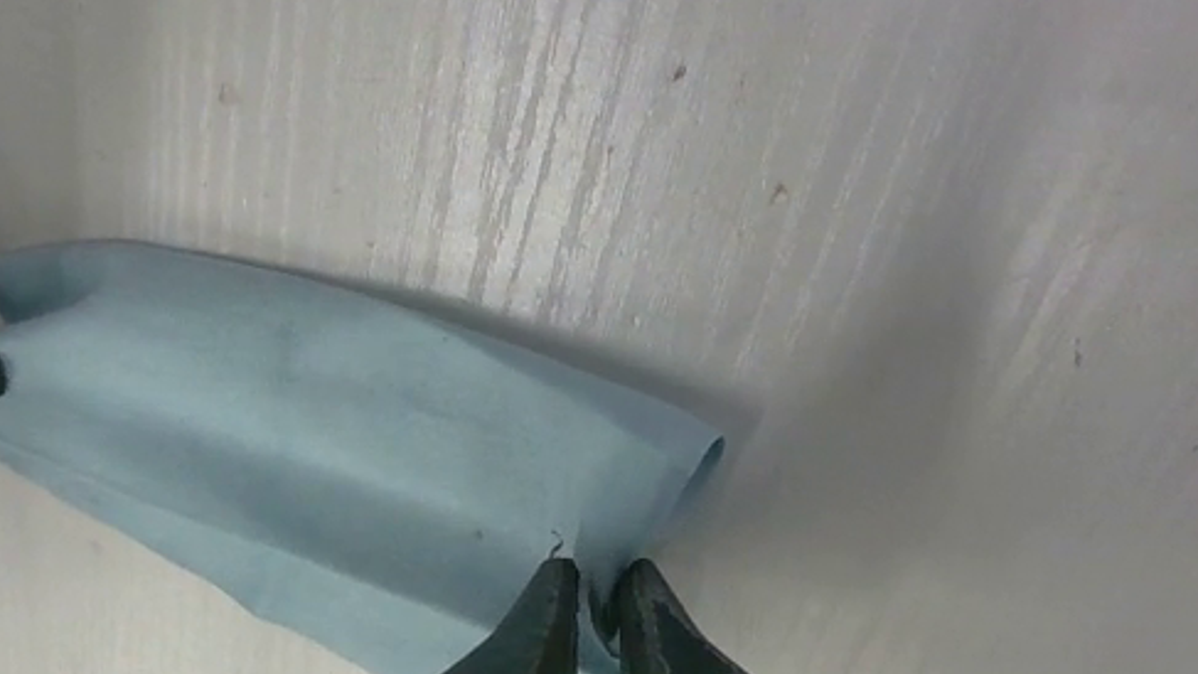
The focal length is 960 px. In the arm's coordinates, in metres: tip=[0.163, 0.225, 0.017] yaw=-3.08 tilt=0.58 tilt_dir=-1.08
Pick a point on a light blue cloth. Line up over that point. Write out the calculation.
Light blue cloth: at (367, 466)
Spot straight below the gripper: (608, 559)
Error right in the picture ≈ -0.041 m
Error up in the picture ≈ 0.013 m
Picture right, in the arm's axes = (cos(yaw), sin(yaw)) = (cos(-3.08), sin(-3.08)) = (-0.998, -0.062)
Picture up, in the arm's axes = (-sin(yaw), cos(yaw)) = (0.062, -0.998)
Move = error right · picture right + error up · picture up = -0.041 · (-0.998, -0.062) + 0.013 · (0.062, -0.998) = (0.042, -0.010) m
Target = tip + move = (0.163, 0.225) + (0.042, -0.010) = (0.205, 0.215) m
Distance to move = √(0.042² + (-0.010)²) = 0.043 m
Lined up already (within 0.02 m)? 0.043 ≥ 0.02, so no
